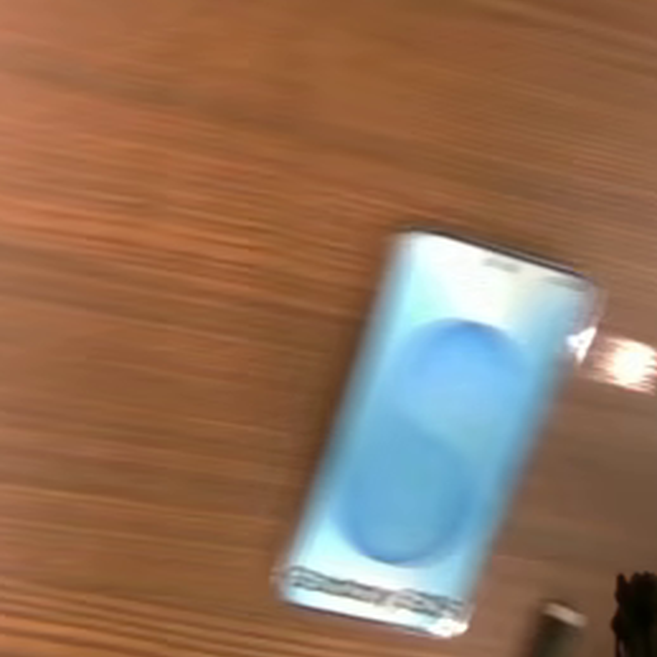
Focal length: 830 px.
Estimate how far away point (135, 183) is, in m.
0.27
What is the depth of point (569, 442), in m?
0.31
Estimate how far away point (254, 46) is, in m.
0.26
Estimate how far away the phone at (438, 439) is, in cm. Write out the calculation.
Actual span: about 14.9 cm
Opposite edges: (374, 620), (505, 252)
Span in the image = sqrt((505 - 374)^2 + (620 - 252)^2) = 391 px
Distance = focal length * actual span / span in the image = 830 * 14.9 / 391 = 31.6 cm
